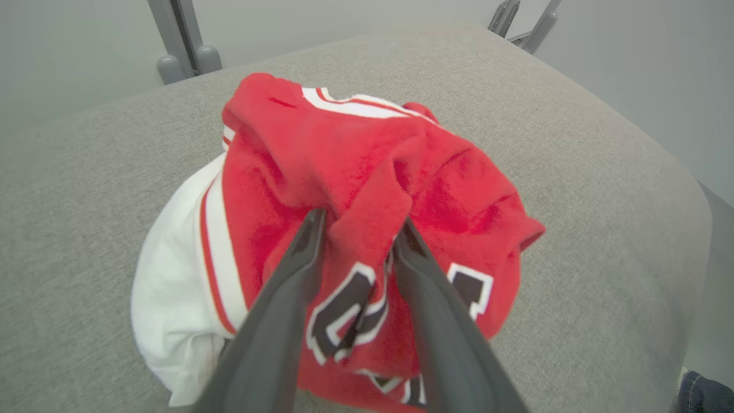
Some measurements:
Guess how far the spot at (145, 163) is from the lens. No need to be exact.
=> about 21 centimetres
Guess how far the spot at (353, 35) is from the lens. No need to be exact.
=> about 69 centimetres
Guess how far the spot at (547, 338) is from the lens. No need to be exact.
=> about 19 centimetres
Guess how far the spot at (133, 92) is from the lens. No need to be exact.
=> about 48 centimetres
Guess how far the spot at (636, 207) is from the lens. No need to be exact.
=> about 28 centimetres
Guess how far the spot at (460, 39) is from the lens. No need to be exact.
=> about 42 centimetres
